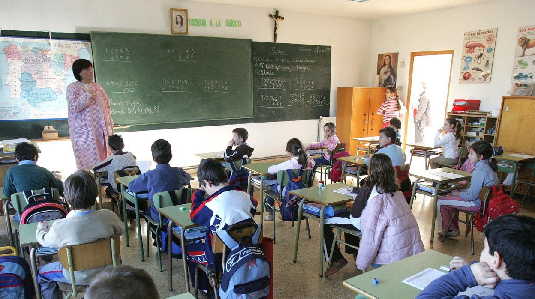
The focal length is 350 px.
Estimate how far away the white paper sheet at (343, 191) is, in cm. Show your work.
Edge pixels: (331, 190), (355, 196)
True size ≈ 21.9 cm
Apparent size = √((355 − 331)² + (196 − 190)²) = 25 px
Distance from the camera = focal length × true size ÷ apparent size = 350 × 21.9 ÷ 25 = 306.6 cm
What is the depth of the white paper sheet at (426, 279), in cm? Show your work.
Edge pixels: (401, 282), (445, 273)
True size ≈ 21.0 cm
Apparent size = √((445 − 401)² + (282 − 273)²) = 45 px
Distance from the camera = focal length × true size ÷ apparent size = 350 × 21.0 ÷ 45 = 163.3 cm
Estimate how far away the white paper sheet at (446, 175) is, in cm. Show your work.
Edge pixels: (430, 173), (463, 176)
True size ≈ 36.9 cm
Apparent size = √((463 − 430)² + (176 − 173)²) = 33 px
Distance from the camera = focal length × true size ÷ apparent size = 350 × 36.9 ÷ 33 = 391.4 cm
